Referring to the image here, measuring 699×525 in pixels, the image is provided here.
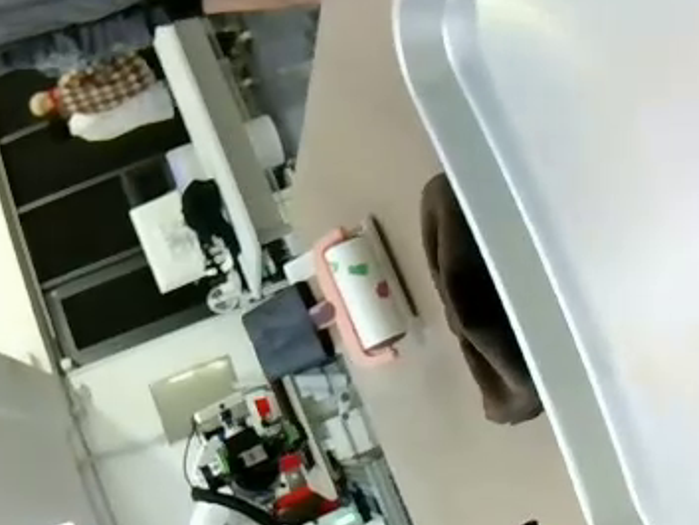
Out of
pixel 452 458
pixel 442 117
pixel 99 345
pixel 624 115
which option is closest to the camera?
pixel 624 115

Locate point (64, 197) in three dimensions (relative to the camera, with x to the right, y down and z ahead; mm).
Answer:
(-2488, -610, 6026)

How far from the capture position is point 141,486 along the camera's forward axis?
5633 millimetres

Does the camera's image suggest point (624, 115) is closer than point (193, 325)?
Yes

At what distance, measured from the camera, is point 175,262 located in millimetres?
5329

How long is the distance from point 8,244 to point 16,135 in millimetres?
1140

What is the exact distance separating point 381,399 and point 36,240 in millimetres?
5642

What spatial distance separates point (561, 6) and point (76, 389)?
6.055 metres

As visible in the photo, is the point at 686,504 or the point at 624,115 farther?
the point at 686,504

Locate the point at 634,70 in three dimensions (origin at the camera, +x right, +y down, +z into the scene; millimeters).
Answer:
(114, -78, 270)

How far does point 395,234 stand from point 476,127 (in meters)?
0.261

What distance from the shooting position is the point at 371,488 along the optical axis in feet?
8.000

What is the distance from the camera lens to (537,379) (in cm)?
39.0

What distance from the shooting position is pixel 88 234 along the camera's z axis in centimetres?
601.1

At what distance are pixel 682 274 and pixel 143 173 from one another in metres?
6.250

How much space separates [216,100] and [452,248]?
1.708 metres

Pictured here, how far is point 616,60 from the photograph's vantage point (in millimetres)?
278

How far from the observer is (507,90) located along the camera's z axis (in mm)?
373

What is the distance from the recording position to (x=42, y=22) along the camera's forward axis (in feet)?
1.863

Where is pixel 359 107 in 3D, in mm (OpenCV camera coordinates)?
(10, -136, 628)

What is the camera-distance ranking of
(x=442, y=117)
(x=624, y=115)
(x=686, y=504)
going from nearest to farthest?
(x=624, y=115) < (x=686, y=504) < (x=442, y=117)

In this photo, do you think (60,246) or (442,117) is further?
(60,246)

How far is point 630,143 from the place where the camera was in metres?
0.289
